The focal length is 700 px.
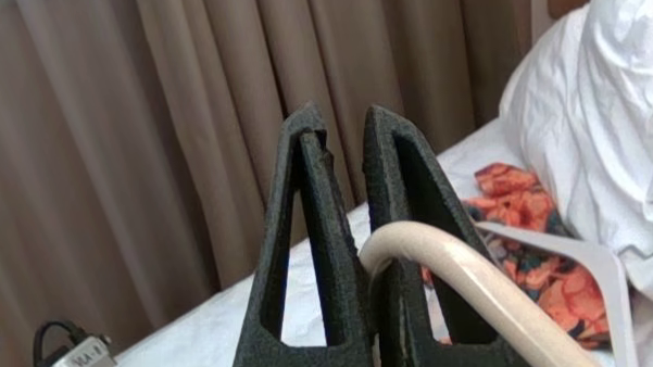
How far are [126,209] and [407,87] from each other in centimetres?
89.0

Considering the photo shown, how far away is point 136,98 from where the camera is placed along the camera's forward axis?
1691 millimetres

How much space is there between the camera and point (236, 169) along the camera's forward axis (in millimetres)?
1804

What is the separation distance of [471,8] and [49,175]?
51.82 inches

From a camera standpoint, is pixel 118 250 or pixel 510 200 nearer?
pixel 510 200

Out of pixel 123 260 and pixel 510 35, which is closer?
pixel 123 260

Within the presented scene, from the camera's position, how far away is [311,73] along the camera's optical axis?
1.84 m

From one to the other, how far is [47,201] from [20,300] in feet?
0.83

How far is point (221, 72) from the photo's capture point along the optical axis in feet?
5.72

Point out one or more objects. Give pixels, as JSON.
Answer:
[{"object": "cream hanger", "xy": [555, 354]}]

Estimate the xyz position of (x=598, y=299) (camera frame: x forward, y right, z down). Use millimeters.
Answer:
(911, 347, 148)

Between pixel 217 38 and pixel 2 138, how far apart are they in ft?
1.84

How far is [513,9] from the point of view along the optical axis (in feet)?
6.77

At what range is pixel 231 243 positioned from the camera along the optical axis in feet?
5.98

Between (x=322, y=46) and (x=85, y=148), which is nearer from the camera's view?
(x=85, y=148)

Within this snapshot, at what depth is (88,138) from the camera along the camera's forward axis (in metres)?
1.61

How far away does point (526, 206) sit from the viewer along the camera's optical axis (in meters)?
1.10

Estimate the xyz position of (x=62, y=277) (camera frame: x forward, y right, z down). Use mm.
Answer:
(1685, -653, 231)
